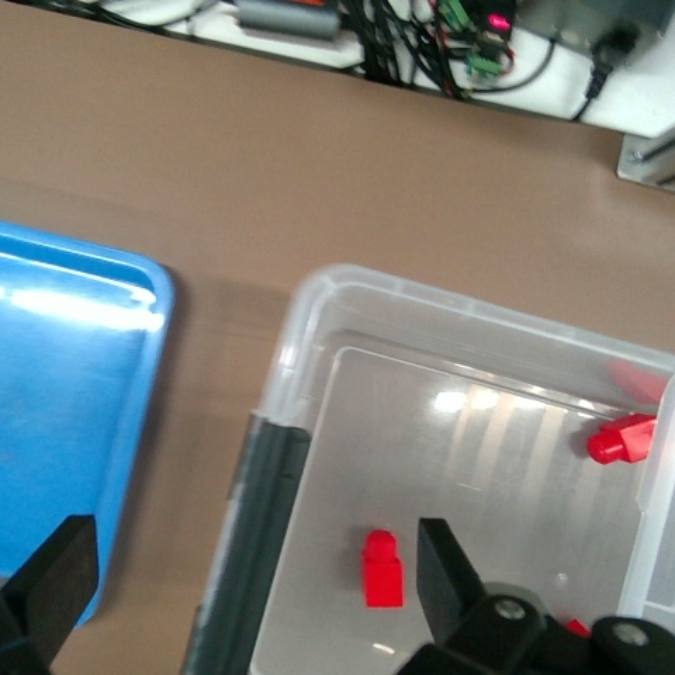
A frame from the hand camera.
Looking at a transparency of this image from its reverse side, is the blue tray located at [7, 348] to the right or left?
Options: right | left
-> right
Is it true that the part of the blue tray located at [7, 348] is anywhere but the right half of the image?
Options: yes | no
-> yes
